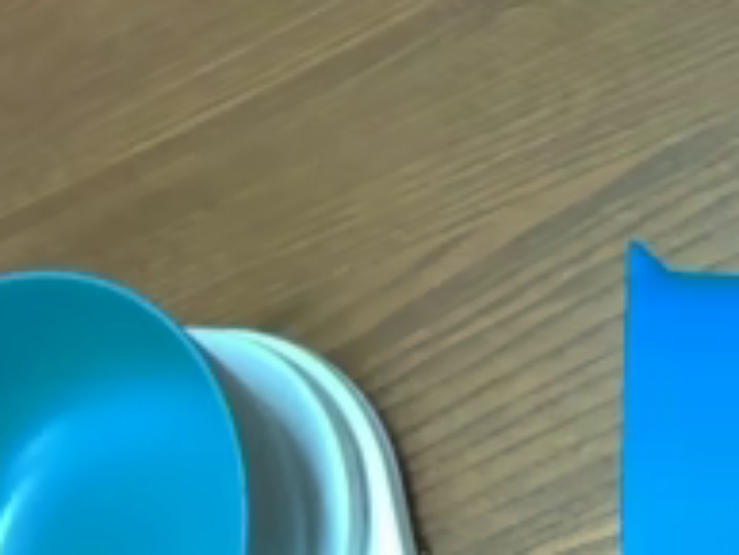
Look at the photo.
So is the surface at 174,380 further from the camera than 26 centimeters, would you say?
Yes
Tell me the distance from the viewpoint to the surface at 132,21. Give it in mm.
571 millimeters
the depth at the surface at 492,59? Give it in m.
0.479 meters
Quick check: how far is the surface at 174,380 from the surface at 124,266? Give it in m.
0.114 meters
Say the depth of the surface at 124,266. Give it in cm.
52.9 centimeters
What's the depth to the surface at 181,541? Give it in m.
0.429 meters
